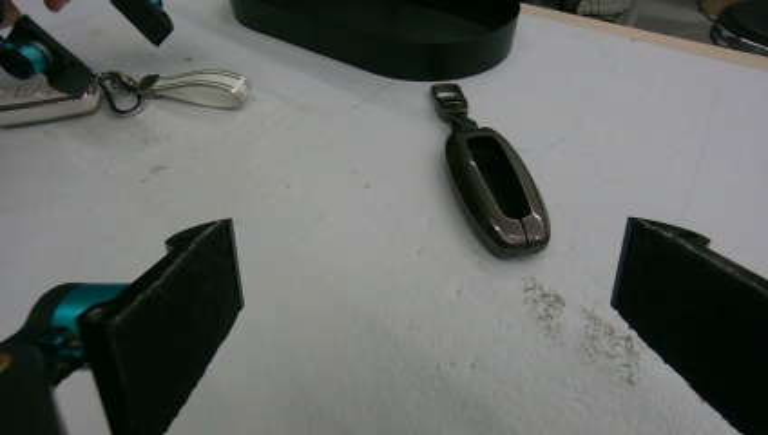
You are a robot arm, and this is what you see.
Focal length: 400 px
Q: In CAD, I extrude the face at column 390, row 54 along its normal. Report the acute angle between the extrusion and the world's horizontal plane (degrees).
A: 4 degrees
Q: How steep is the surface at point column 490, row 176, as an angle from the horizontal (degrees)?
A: 10 degrees
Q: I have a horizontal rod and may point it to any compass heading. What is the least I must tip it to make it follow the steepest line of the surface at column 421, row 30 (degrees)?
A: 0 degrees
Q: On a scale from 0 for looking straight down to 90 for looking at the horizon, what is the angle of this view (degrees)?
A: 43 degrees
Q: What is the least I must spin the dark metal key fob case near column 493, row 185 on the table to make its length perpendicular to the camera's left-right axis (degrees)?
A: 7 degrees
